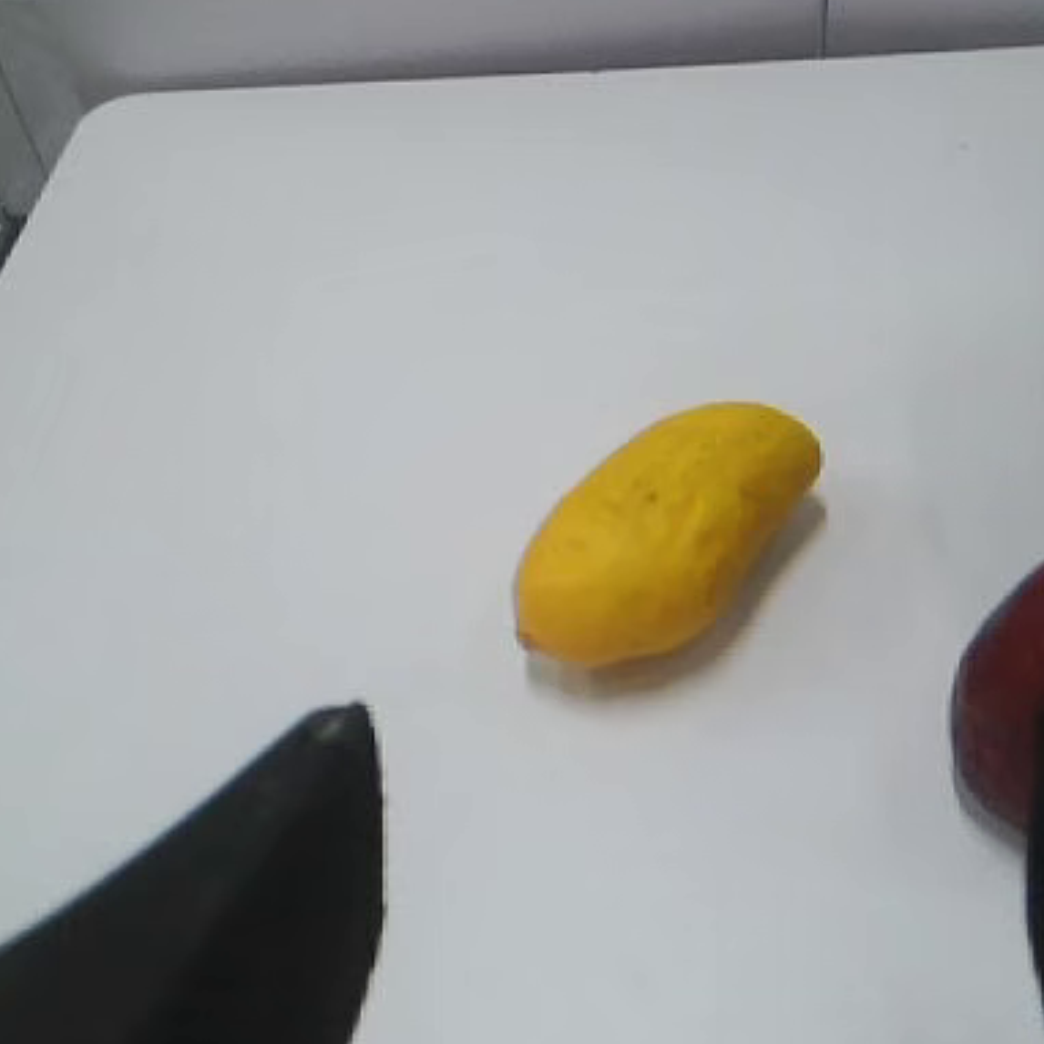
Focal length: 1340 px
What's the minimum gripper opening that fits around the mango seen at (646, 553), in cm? 6.2 centimeters.
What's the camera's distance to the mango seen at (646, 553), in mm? 417 millimeters.
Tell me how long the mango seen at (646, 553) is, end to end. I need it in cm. 11.0 centimeters.
